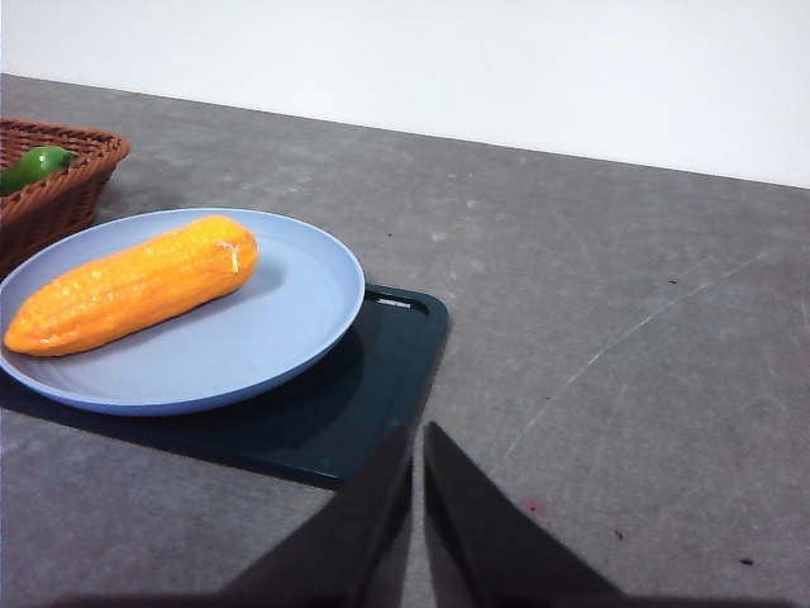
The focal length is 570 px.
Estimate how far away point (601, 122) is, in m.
0.662
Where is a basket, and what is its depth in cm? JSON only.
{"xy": [55, 205], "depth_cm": 37.3}
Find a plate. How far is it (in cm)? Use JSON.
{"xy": [243, 342], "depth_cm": 32.4}
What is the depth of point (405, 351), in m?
0.338
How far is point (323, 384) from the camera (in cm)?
30.8
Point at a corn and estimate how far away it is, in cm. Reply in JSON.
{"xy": [130, 290], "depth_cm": 30.1}
